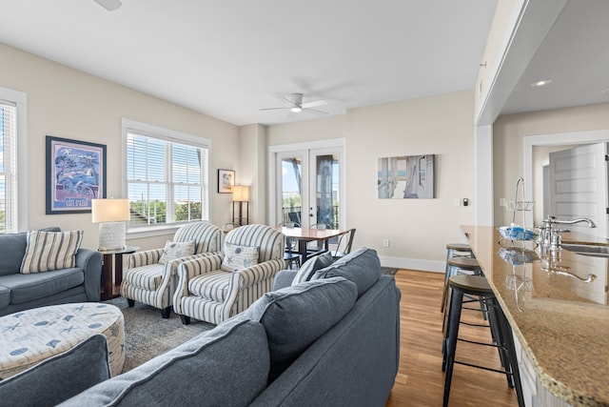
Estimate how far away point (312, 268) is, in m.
1.63
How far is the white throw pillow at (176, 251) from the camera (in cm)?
329.9
